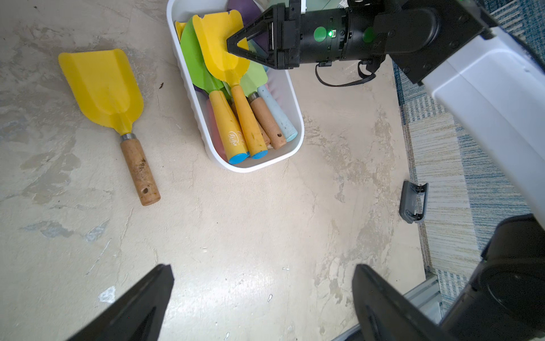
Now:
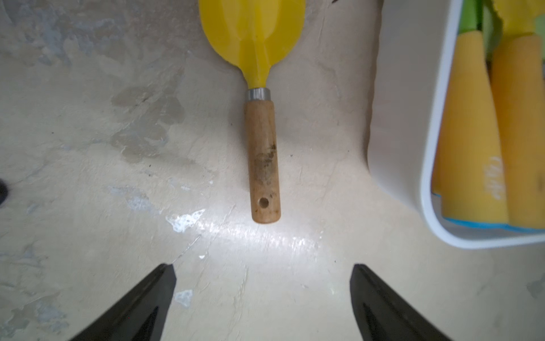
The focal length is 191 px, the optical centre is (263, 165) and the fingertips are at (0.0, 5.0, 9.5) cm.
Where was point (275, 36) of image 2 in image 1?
[131, 109]
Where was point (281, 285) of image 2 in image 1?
[185, 253]
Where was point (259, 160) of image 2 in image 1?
[135, 169]
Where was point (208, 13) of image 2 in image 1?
[84, 105]
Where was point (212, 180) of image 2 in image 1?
[111, 197]
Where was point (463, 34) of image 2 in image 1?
[213, 91]
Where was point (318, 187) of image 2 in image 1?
[187, 180]
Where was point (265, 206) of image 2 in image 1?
[146, 192]
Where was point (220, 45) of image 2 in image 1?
[96, 118]
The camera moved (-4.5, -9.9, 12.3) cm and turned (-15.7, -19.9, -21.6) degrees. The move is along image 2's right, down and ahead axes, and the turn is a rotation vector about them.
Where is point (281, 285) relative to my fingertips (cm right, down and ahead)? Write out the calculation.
Same point in image 1: (185, 253)
Lens distortion: small
Without the rotation = (185, 253) rotated by (15.7, 19.9, 21.6) degrees = (243, 174)
Shift in y = 174 - 285 = -111 px
Pixels from centre = 174 - 165 = 9 px
Depth = (focal length × move down - pixels from centre × move ahead) / shift = (191 × (-9.9) - 9 × 12.3) / (-111) = (-1890.9 - 110.7) / (-111) = -2001.6 / (-111) = 18.0 cm
Right of the camera ≈ 1.7 cm
Down from the camera ≈ 10.6 cm
From the fingertips = (right, down, depth) - fingertips = (1.7, 10.6, 18.0) - (0.0, 5.0, 9.5) = (1.7, 5.6, 8.5) cm
Between the fingers? no
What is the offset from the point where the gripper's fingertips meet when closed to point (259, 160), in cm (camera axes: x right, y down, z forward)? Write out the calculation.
Same point in image 1: (135, 169)
Lens distortion: small
Without the rotation = (135, 169) rotated by (15.7, 19.9, 21.6) degrees = (226, 87)
Shift in y = 87 - 160 = -73 px
Pixels from centre = 87 - 165 = -78 px
Depth = (focal length × move down - pixels from centre × move ahead) / shift = (191 × (-9.9) - (-78) × 12.3) / (-73) = (-1890.9 - (-959.4)) / (-73) = -931.5 / (-73) = 12.8 cm
Right of the camera = (x - centre x) × depth / focal length = (259 - 263) × 12.8 / 191 = -0.3 cm
Down from the camera = (y - centre y) × depth / focal length = (160 - 165) × 12.8 / 191 = -0.3 cm
From the fingertips = (right, down, depth) - fingertips = (-0.3, -0.3, 12.8) - (0.0, 5.0, 9.5) = (-0.3, -5.3, 3.3) cm
Between the fingers? no
